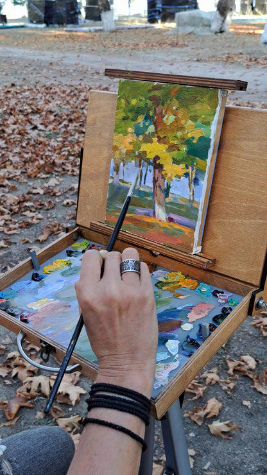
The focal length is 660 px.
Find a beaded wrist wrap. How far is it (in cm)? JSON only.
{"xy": [119, 404], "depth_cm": 63.6}
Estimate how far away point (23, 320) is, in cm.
86.2
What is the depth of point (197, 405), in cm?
128.5
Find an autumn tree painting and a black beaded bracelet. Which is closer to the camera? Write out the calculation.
Autumn tree painting: at (163, 158), depth ≈ 94.1 cm
Black beaded bracelet: at (116, 427), depth ≈ 62.4 cm
Comparison: 62.4 < 94.1
Closer to the camera: black beaded bracelet
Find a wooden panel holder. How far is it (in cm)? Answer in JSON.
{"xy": [178, 79], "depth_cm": 90.1}
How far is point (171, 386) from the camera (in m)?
0.71
